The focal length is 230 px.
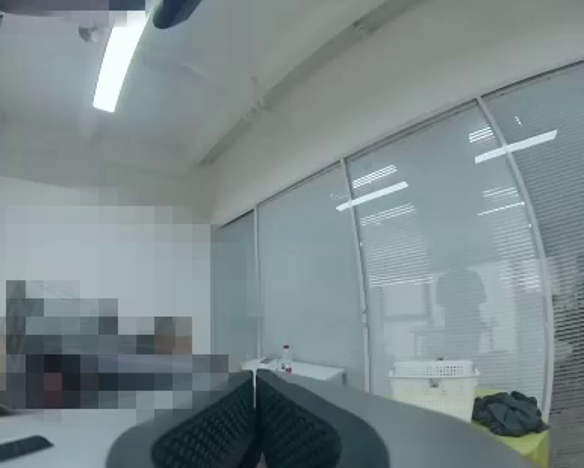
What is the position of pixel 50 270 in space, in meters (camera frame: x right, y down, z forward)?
(-2.406, 0.314, 1.517)

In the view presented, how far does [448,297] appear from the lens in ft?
3.949

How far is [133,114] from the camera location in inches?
84.94

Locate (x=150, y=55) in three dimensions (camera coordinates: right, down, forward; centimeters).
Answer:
(-121.5, -170.5, 159.1)

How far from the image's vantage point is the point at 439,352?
1.156m

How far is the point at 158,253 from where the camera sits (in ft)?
8.005

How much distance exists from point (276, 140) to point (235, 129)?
786 mm

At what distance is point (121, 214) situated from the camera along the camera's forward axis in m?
2.245

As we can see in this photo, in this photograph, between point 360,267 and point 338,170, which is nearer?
point 360,267

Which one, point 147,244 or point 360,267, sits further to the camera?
point 147,244

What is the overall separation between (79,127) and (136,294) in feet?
7.272

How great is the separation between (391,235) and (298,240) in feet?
2.603

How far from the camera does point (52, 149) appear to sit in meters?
1.763

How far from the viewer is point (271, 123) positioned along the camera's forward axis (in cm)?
260.7

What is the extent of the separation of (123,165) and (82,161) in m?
0.520

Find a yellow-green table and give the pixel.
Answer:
(533,447)

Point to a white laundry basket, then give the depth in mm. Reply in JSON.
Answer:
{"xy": [434, 382], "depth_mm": 701}

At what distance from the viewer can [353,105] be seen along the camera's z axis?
1892 millimetres

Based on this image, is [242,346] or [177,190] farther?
[177,190]
